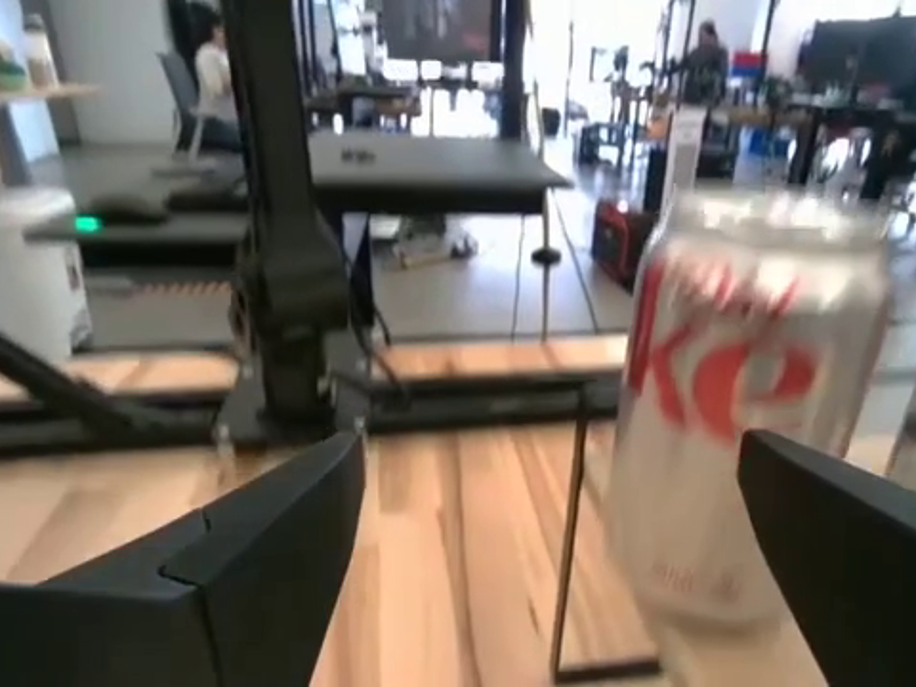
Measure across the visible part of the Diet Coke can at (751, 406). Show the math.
Actual size ≈ 6.0 cm
Edges: (622, 382), (851, 426)
Size in the image = √((851 - 622)² + (426 - 382)²) = 233 px
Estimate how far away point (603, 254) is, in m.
3.744
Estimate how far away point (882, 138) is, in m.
3.959
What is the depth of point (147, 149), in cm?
508.5
